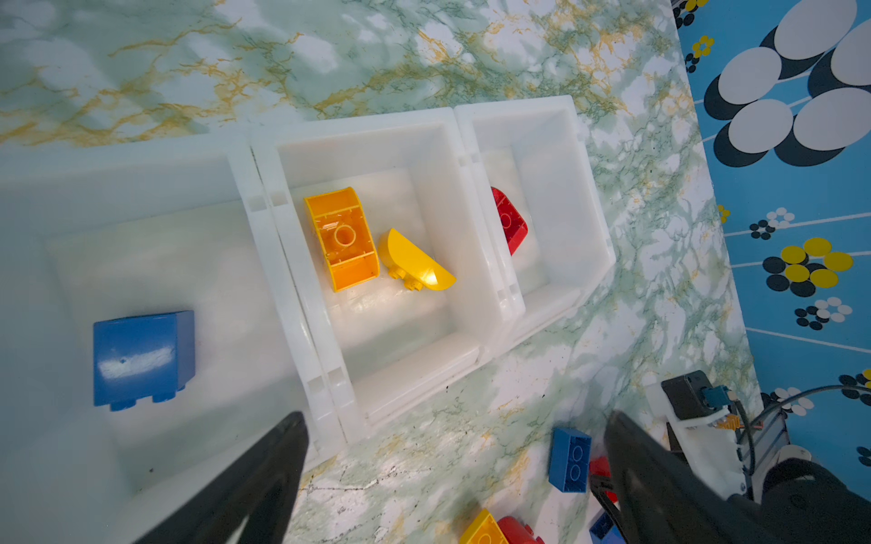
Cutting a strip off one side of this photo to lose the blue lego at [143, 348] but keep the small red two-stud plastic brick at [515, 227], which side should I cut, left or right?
left
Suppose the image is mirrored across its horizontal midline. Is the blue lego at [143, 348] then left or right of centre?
left
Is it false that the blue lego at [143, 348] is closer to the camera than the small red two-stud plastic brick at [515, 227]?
no
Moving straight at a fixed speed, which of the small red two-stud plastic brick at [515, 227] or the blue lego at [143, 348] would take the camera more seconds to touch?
the small red two-stud plastic brick
